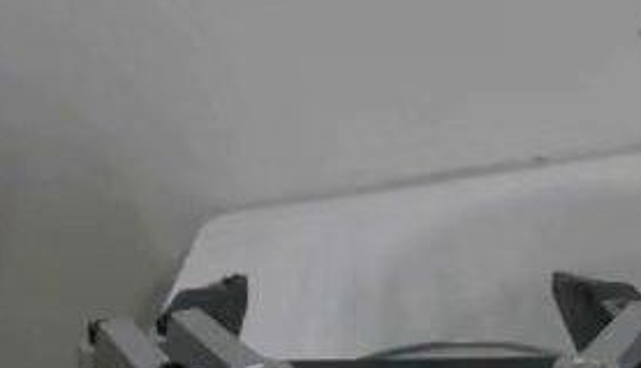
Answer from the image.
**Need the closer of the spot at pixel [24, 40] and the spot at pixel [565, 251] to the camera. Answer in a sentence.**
That's the spot at pixel [565, 251].

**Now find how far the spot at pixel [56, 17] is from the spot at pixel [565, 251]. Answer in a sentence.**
It's about 0.478 m.

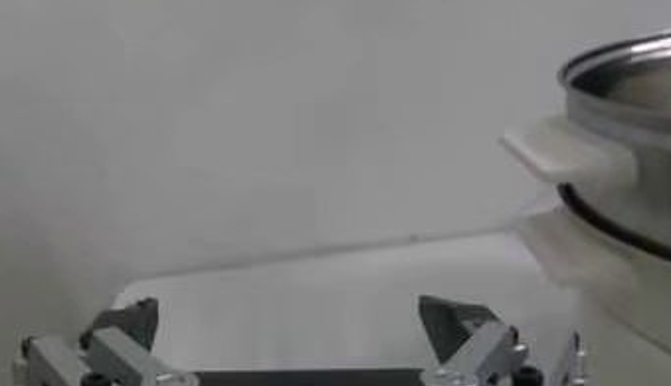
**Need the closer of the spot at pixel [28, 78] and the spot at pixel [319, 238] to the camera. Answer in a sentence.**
That's the spot at pixel [28, 78].

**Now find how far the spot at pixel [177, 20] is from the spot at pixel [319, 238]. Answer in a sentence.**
It's about 0.279 m.

